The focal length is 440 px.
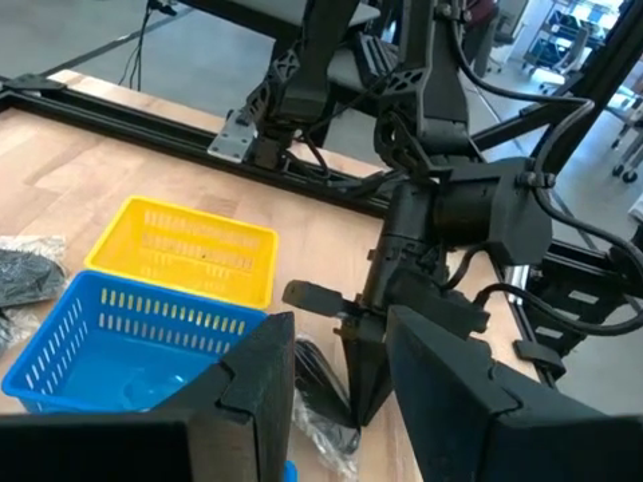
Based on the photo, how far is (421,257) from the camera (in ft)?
1.131

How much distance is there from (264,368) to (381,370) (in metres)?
0.283

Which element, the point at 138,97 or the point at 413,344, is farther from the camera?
the point at 138,97

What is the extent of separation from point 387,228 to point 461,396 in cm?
29.9

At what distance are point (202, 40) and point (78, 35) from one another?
1074 millimetres

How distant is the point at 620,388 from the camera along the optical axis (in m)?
1.834

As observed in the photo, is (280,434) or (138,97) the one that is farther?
(138,97)

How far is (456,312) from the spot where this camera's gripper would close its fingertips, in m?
0.242

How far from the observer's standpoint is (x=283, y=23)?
93.0 cm

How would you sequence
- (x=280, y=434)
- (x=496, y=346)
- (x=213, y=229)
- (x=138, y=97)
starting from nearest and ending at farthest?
(x=280, y=434) → (x=213, y=229) → (x=496, y=346) → (x=138, y=97)

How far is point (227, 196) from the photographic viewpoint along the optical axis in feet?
1.858

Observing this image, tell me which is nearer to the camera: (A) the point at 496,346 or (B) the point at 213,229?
(B) the point at 213,229

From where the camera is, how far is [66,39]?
305.6 cm

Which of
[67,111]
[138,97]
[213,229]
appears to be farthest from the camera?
[138,97]

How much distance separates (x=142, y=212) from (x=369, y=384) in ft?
0.874

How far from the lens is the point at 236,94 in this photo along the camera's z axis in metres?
3.158

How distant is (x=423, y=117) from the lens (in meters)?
0.354

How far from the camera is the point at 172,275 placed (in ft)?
1.392

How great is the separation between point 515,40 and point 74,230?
4781 mm

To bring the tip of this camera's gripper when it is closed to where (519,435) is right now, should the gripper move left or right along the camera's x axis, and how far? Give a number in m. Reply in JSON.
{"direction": "right", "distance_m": 0.020}

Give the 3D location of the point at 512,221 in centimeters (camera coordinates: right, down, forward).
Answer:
(13.1, -1.3, 30.6)

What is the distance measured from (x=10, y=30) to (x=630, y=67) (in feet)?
12.041

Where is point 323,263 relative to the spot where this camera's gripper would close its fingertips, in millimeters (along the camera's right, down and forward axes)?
(-2, 6, 409)

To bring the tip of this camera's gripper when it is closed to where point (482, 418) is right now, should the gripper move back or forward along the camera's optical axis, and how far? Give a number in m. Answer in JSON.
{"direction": "back", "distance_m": 0.047}

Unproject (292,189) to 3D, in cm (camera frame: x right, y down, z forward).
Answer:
(-4.2, -7.4, 62.1)

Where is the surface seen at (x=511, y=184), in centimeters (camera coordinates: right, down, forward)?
(13.1, -4.0, 30.8)

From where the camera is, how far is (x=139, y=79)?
279.8 centimetres
